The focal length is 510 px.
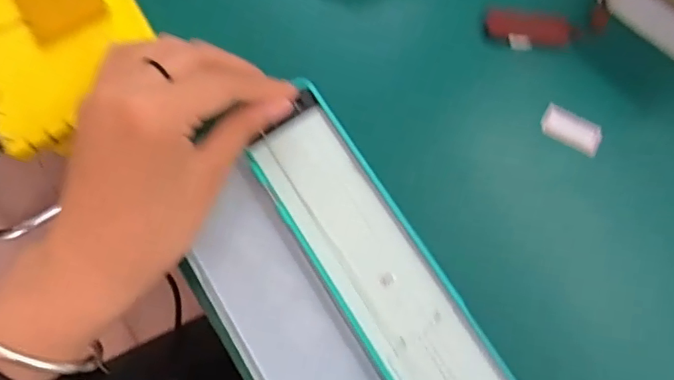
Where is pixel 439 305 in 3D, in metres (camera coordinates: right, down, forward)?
(0.056, 0.063, 0.276)

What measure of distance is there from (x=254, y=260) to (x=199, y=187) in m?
0.05

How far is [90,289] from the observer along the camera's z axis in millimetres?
244

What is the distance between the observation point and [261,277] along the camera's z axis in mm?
289

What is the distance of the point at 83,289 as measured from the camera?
0.24 m

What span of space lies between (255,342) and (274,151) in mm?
108

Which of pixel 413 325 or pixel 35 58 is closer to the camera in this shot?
pixel 413 325

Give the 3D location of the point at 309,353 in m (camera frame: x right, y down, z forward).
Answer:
(-0.014, 0.087, 0.276)

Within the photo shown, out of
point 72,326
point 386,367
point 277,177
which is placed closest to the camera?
point 72,326

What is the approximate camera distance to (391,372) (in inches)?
10.62

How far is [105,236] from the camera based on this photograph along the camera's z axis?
24.3cm

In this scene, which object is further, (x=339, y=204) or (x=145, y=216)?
(x=339, y=204)

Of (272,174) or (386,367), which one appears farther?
(272,174)

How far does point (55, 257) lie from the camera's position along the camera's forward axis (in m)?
0.24

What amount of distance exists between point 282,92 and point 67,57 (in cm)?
13.1

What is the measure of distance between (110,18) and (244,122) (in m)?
0.11

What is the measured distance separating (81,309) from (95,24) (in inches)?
6.46

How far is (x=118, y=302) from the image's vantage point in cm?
24.8

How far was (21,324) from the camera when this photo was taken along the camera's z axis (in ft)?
0.79

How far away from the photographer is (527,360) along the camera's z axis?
563 mm

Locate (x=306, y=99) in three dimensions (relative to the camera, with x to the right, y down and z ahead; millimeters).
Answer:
(-18, -55, 307)

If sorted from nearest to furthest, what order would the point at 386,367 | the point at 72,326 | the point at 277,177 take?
1. the point at 72,326
2. the point at 386,367
3. the point at 277,177

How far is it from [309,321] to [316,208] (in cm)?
6.3
